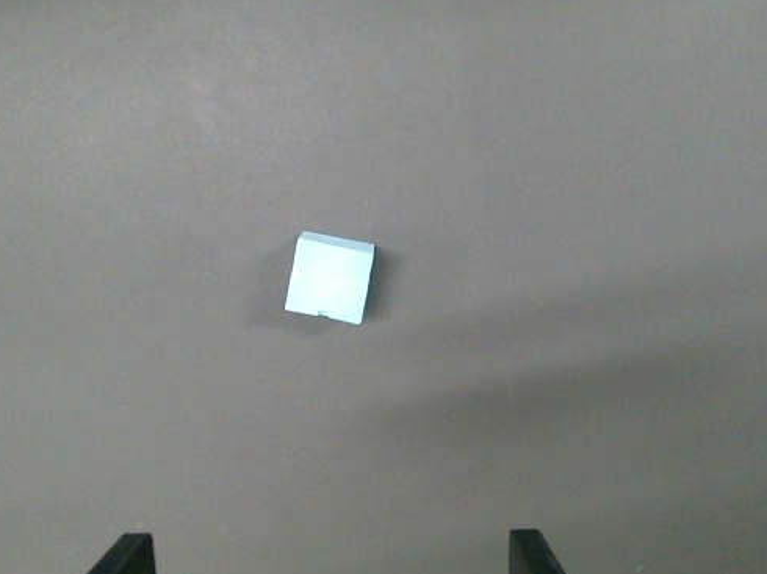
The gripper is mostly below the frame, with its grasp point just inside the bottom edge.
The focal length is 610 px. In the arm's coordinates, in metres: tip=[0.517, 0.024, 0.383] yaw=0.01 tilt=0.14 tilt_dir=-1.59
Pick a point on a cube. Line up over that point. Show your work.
Cube: at (331, 271)
Where the gripper would land: (362, 314)
Gap right in the image ≈ -0.023 m
Gap up in the image ≈ 0.045 m
Image right, in the arm's axes = (cos(yaw), sin(yaw)) = (cos(0.01), sin(0.01)) = (1.000, 0.010)
Image up, in the arm's axes = (-sin(yaw), cos(yaw)) = (-0.010, 1.000)
Move = gap right × image right + gap up × image up = -0.023 × (1.000, 0.010) + 0.045 × (-0.010, 1.000) = (-0.023, 0.045) m
Goal = tip + move = (0.517, 0.024) + (-0.023, 0.045) = (0.494, 0.069) m
Distance to move = √((-0.023)² + 0.045²) = 0.051 m
Lined up before moving (within 0.02 m)? 0.051 ≥ 0.02, so no
